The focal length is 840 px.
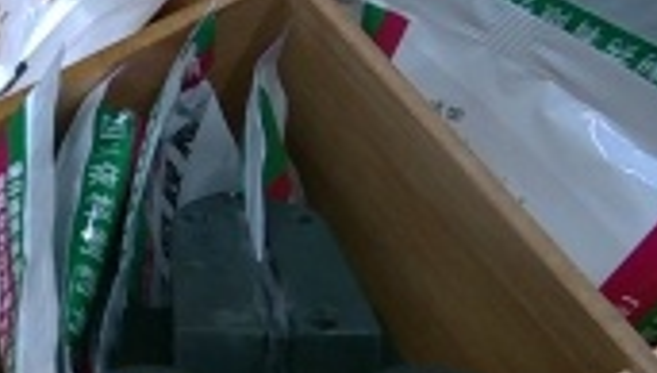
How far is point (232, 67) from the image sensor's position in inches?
4.80

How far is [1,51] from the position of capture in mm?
140

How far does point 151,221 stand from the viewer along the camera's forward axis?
97 millimetres

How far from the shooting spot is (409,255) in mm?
129

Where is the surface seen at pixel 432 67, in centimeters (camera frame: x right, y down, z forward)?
(1.5, -1.8, 13.0)

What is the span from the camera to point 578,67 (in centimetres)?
11.9

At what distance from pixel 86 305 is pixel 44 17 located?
0.209 ft

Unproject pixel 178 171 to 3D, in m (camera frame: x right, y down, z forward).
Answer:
(-0.019, -0.002, 0.103)

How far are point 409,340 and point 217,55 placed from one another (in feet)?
0.186

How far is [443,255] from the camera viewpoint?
4.74 inches

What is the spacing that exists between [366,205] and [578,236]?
3.0cm

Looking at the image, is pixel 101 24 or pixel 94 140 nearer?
pixel 94 140

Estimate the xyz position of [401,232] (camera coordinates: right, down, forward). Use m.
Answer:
(0.010, 0.007, 0.127)

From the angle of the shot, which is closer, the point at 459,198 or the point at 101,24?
the point at 459,198

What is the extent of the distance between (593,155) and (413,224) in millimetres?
26

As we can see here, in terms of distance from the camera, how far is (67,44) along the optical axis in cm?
13.3

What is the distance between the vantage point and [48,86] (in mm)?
104

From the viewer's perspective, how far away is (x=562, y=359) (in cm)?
10.8

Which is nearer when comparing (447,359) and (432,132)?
(432,132)

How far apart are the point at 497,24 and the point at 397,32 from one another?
0.015m

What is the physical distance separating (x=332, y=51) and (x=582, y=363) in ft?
0.170
